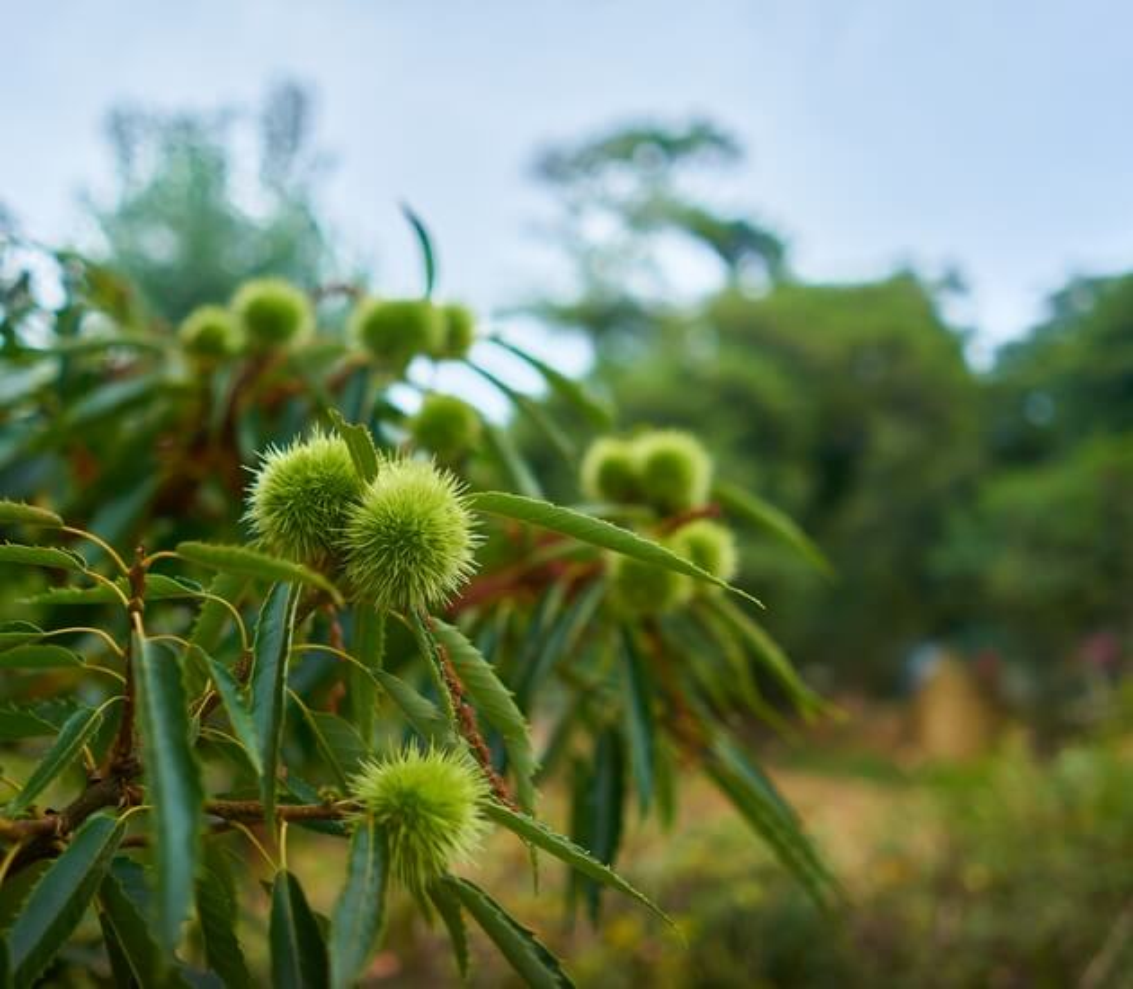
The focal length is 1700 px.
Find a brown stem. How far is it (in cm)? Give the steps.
Position in the image: (468, 720)
Endpoints: (423, 615), (513, 810)
Size in the image = sqrt((513 - 423)^2 + (810 - 615)^2) = 215 px
Actual size: about 9.2 cm
Depth = focal length * actual size / size in the image = 1700 * 9.2 / 215 = 72.7 cm
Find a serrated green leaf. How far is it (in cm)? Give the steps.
Position in the image: (169, 783)
Endpoints: (151, 642), (177, 944)
Size in the image = sqrt((177 - 151)^2 + (944 - 642)^2) = 303 px
Actual size: about 11.0 cm
Depth = focal length * actual size / size in the image = 1700 * 11.0 / 303 = 61.7 cm
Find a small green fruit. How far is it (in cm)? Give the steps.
Position in the image: (410, 538)
Endpoints: (396, 608), (423, 463)
Size in the image = sqrt((423 - 396)^2 + (608 - 463)^2) = 147 px
Actual size: about 6.3 cm
Depth = focal length * actual size / size in the image = 1700 * 6.3 / 147 = 72.9 cm
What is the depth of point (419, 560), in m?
0.717
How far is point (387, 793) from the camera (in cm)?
69.6
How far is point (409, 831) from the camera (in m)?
0.688
